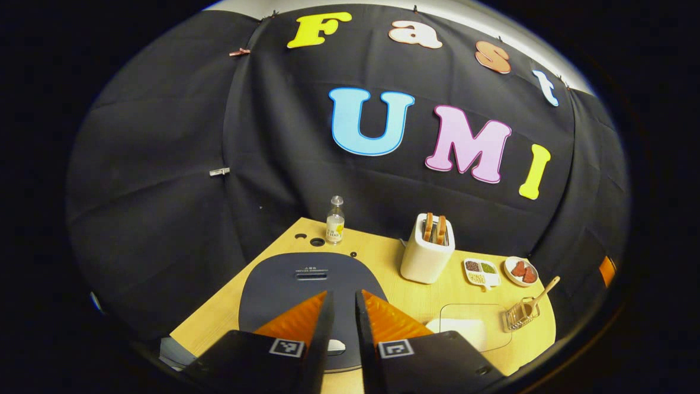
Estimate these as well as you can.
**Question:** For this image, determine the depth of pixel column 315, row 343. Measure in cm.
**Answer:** 6.6 centimetres

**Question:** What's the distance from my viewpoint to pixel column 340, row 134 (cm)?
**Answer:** 70.3 centimetres

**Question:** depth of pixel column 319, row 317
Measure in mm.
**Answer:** 95 millimetres

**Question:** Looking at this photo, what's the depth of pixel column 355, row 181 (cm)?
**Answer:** 75.3 centimetres

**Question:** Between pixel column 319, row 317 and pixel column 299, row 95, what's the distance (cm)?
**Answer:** 84.4 centimetres

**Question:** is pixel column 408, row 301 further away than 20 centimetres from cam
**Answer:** yes

